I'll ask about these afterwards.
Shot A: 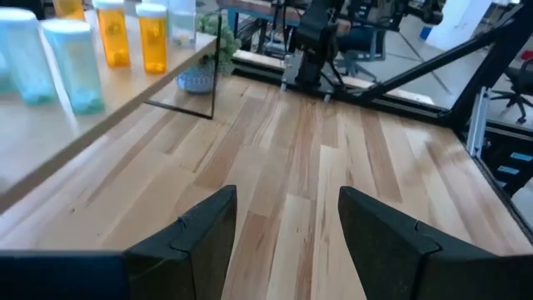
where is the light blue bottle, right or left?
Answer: Left
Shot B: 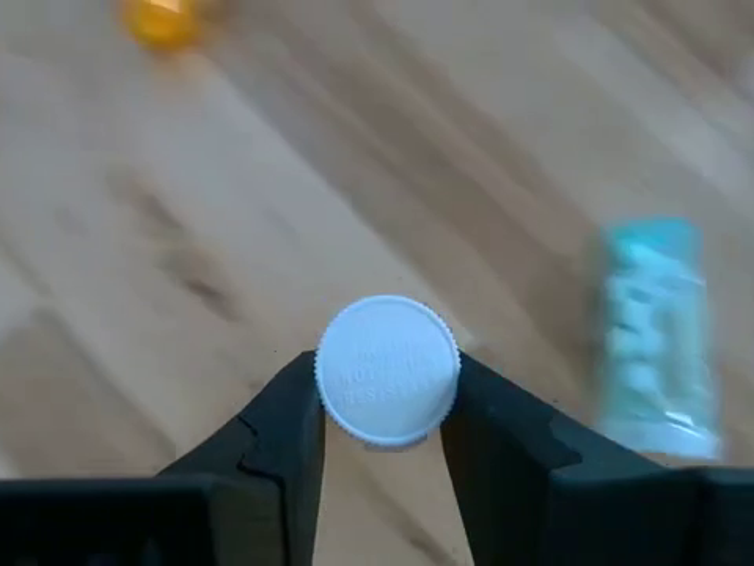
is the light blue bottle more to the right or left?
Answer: Right
